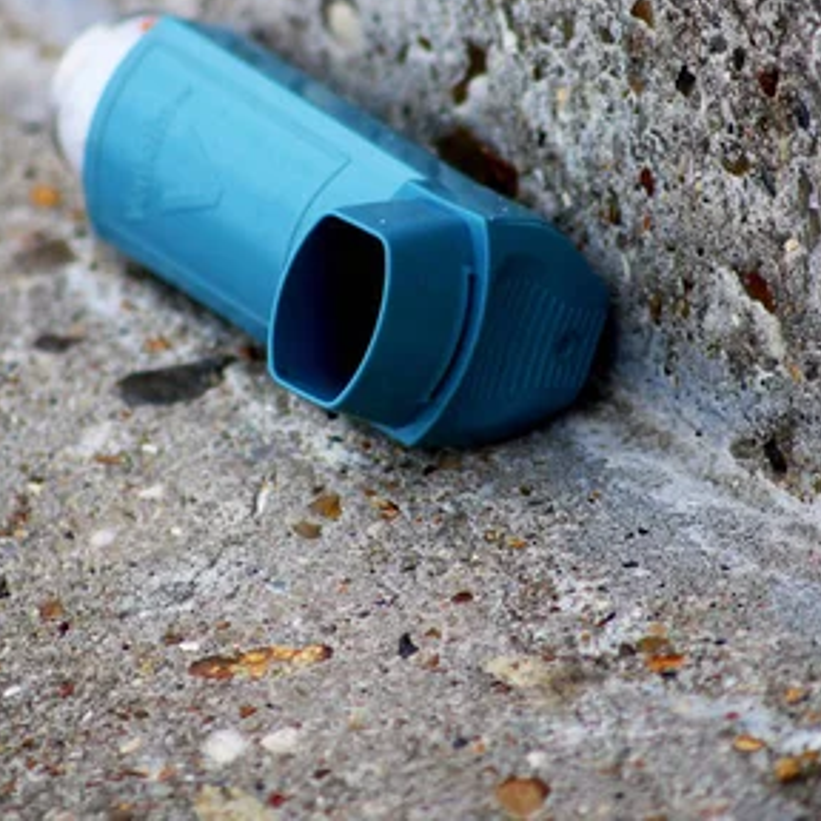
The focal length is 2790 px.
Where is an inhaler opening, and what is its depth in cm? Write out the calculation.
Position in the image: (329, 309)
Opposite edges: (306, 394), (349, 223)
Span in pixels = √((349 − 306)² + (394 − 223)²) = 176 px
Physical span ≈ 2.0 cm
Depth = focal length × physical span / span in pixels = 2790 × 2.0 / 176 = 31.7 cm
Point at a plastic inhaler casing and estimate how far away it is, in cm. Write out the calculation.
Position in the image: (323, 235)
Opposite edges: (61, 69), (574, 394)
Span in pixels = √((574 − 61)² + (394 − 69)²) = 607 px
Physical span ≈ 7.1 cm
Depth = focal length × physical span / span in pixels = 2790 × 7.1 / 607 = 32.6 cm
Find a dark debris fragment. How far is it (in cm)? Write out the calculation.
Position in the image: (172, 383)
Opposite edges: (121, 391), (232, 360)
Span in pixels = √((232 − 121)² + (391 − 360)²) = 115 px
Physical span ≈ 1.4 cm
Depth = focal length × physical span / span in pixels = 2790 × 1.4 / 115 = 34.0 cm
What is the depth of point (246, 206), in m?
0.333
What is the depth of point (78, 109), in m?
0.357
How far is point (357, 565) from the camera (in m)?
0.307
